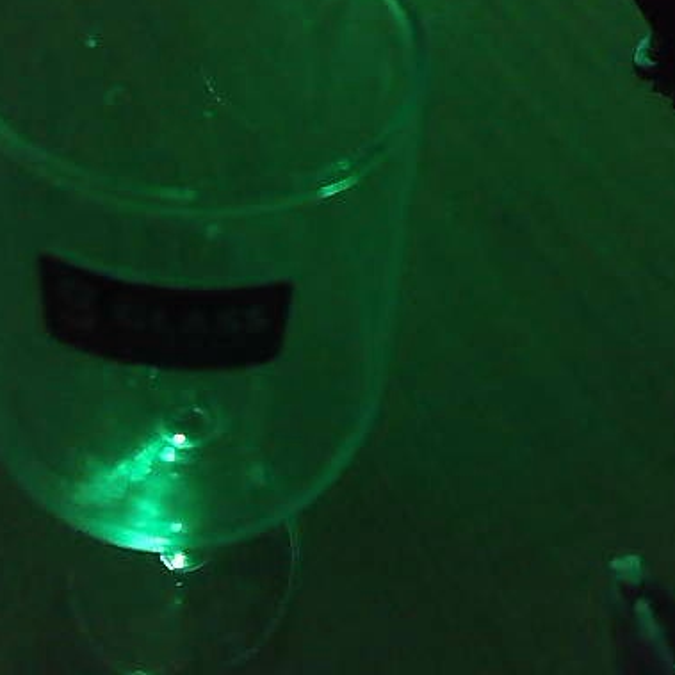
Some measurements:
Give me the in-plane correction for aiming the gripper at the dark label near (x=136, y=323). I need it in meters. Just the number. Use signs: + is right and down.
(-0.018, -0.027)

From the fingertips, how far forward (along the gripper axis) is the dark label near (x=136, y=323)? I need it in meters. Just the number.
0.012

